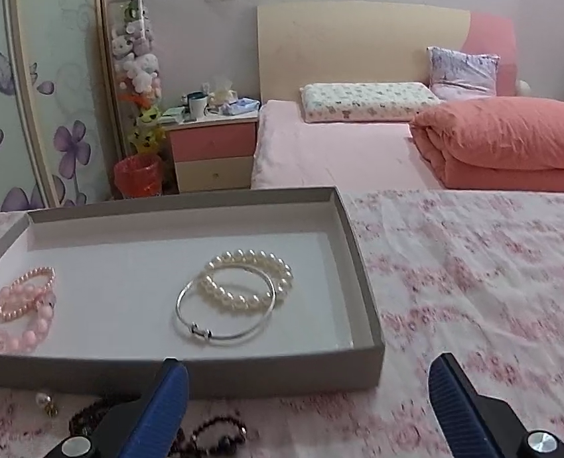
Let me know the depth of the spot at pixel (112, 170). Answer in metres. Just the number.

2.196

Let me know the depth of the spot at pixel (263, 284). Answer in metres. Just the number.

0.296

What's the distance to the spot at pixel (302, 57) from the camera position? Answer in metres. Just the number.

2.026

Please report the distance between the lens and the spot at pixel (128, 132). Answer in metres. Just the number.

2.181

